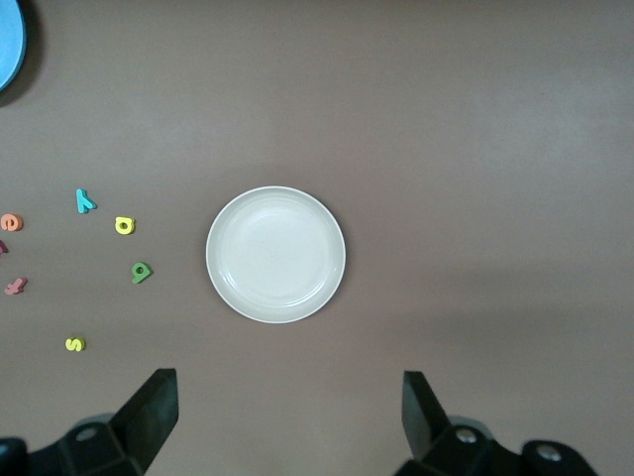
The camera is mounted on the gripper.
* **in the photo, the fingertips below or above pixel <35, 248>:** below
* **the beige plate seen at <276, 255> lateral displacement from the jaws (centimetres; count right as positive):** -4.8
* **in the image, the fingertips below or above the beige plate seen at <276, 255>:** below
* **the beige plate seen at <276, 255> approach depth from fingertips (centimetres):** 40.4
